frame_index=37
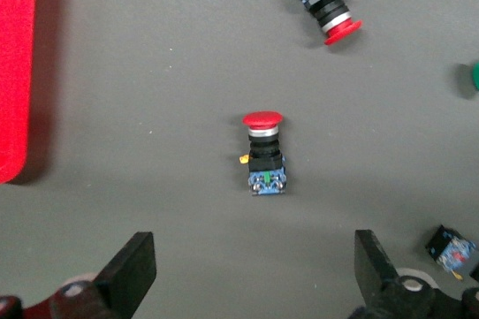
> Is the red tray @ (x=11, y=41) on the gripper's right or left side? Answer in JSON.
{"estimate": "left"}
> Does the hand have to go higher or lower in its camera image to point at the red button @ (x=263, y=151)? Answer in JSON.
{"estimate": "up"}
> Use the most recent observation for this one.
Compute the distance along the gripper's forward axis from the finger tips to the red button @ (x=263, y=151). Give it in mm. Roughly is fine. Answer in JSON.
{"estimate_mm": 161}
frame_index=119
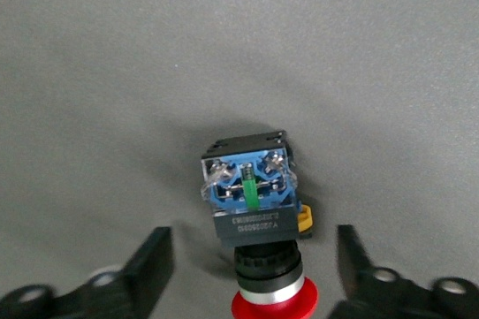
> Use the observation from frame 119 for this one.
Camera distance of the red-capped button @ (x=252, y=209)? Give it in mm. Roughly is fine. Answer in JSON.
{"estimate_mm": 133}
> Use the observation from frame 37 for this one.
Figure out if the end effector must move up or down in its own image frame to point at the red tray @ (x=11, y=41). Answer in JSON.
{"estimate": "up"}
